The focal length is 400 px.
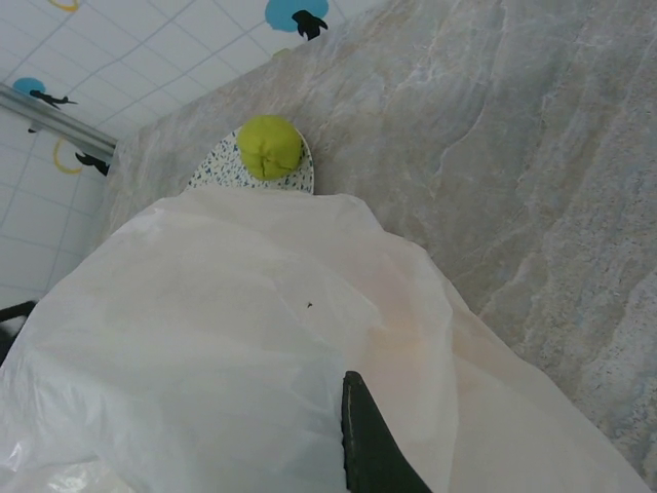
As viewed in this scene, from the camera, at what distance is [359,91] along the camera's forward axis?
0.42m

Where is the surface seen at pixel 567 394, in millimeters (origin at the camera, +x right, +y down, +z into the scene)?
(139, 87, 235)

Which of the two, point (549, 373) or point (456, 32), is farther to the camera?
point (456, 32)

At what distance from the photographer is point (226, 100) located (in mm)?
592

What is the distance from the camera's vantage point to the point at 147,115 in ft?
2.47

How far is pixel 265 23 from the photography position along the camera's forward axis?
0.52 m

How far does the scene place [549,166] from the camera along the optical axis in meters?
0.28

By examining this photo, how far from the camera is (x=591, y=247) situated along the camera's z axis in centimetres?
25.0

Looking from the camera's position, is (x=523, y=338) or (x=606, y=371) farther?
(x=523, y=338)

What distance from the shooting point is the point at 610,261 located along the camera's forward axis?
0.24 meters

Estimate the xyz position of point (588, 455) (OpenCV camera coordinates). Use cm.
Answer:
(14.2, 11.5, 21.9)

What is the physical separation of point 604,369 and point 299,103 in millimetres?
401

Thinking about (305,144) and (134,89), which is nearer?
(305,144)

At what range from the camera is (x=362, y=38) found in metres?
0.45

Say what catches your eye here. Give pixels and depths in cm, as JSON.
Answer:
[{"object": "green fruit", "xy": [269, 147], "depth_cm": 39.1}]

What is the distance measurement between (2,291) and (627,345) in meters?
0.88

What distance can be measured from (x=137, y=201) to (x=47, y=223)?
0.777 ft

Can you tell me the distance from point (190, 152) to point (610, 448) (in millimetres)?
598
